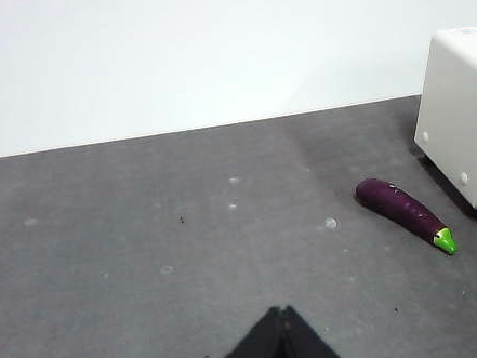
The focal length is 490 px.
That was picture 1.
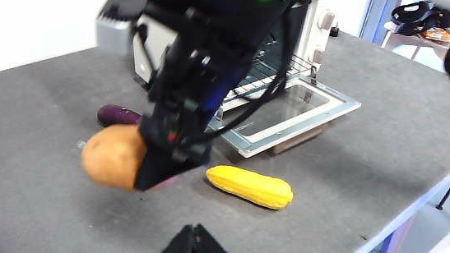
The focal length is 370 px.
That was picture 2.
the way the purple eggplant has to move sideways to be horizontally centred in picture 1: left.
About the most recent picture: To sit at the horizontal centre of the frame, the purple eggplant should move right.
